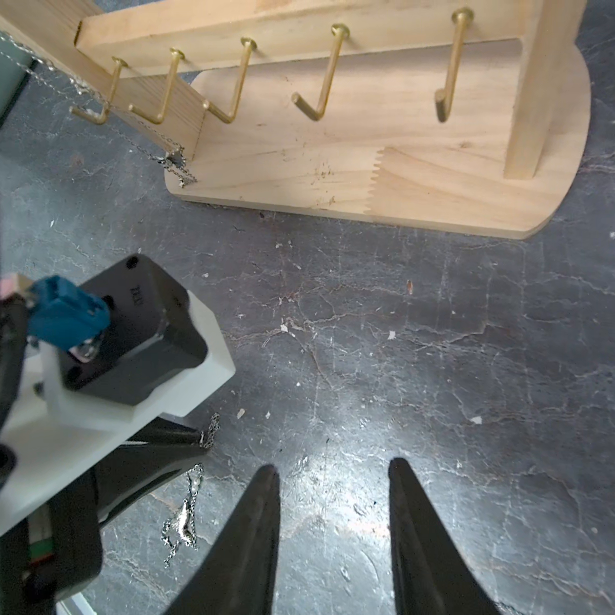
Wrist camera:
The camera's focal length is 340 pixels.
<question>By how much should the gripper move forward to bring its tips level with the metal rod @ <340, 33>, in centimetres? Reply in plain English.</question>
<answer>The along-axis distance from the fingertips to the metal rod @ <340, 33> works out to 8.1 centimetres.</answer>
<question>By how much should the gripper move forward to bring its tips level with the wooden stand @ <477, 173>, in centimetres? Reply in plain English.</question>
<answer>The along-axis distance from the fingertips to the wooden stand @ <477, 173> works out to 10.9 centimetres.</answer>
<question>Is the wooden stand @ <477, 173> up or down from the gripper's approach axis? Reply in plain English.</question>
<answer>For pointing at the wooden stand @ <477, 173>, the required vertical shift in the gripper's own frame is up.</answer>
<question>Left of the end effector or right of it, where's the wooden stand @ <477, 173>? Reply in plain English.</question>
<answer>To reach the wooden stand @ <477, 173>, the hand has to go right.</answer>
